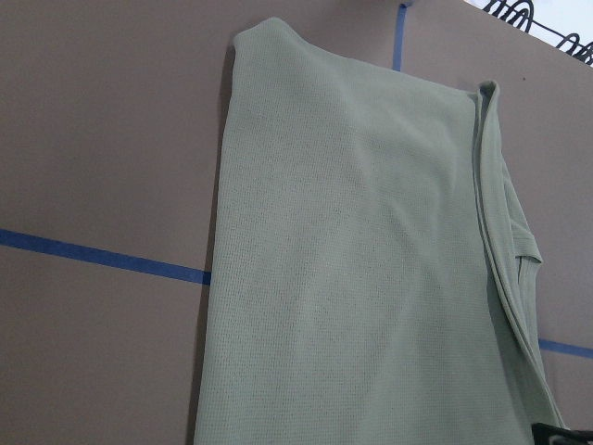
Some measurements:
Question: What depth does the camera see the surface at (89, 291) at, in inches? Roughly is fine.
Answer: It's 11 in away.

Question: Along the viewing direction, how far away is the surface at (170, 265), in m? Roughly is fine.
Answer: The surface at (170, 265) sits about 0.31 m away.

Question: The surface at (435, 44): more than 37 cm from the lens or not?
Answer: Yes.

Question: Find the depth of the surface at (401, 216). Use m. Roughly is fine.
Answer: Its depth is about 0.40 m.

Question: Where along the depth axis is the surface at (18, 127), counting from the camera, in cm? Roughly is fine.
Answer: Its depth is about 30 cm.

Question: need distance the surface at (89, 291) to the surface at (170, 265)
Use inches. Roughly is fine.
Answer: Approximately 2 in.

